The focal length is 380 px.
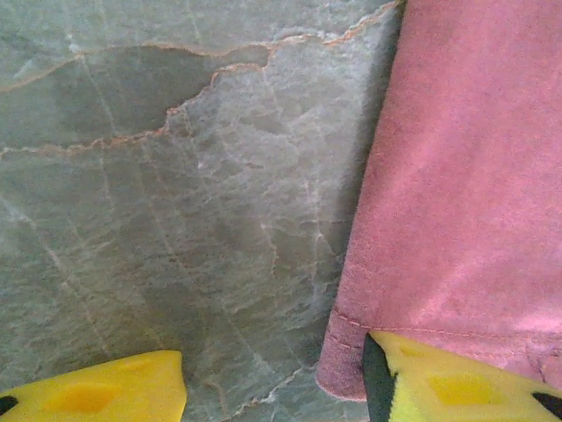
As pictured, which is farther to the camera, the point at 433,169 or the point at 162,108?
the point at 433,169

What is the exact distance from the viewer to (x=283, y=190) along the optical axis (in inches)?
3.46

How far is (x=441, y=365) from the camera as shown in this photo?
7.4cm

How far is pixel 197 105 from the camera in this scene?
7.7 centimetres

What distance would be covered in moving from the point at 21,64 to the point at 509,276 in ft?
0.44

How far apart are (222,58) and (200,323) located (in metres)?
0.06

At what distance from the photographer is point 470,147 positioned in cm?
10.0

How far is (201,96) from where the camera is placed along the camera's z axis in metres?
0.08

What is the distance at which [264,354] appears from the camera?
0.321 ft

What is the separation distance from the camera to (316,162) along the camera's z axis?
8.9 cm

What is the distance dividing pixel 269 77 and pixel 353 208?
0.04 meters

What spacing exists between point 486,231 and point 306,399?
0.07 m

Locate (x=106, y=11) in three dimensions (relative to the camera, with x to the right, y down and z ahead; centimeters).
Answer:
(-3.2, -3.7, 6.8)

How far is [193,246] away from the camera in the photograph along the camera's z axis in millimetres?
84

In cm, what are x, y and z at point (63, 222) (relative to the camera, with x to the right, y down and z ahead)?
(-4.4, 0.2, 7.4)

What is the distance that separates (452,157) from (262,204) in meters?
0.05

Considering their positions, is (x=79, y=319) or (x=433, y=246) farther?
(x=433, y=246)

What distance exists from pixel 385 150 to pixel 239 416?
0.08m

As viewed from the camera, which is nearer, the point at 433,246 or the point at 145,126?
the point at 145,126

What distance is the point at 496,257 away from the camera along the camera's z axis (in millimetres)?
111

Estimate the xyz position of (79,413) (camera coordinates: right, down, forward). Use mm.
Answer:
(-33, 33, 60)
